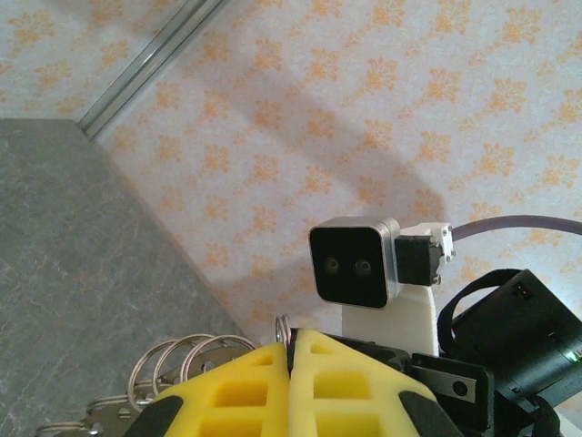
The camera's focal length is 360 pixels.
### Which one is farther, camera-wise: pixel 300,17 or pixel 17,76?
pixel 300,17

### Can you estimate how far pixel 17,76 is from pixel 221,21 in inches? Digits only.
12.2

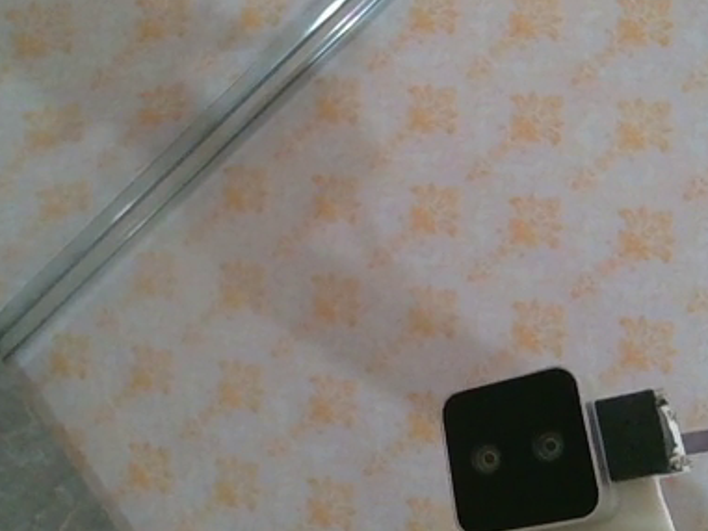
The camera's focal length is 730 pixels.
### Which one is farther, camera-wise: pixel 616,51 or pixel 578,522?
pixel 616,51

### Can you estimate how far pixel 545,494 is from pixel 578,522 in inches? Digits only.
0.4

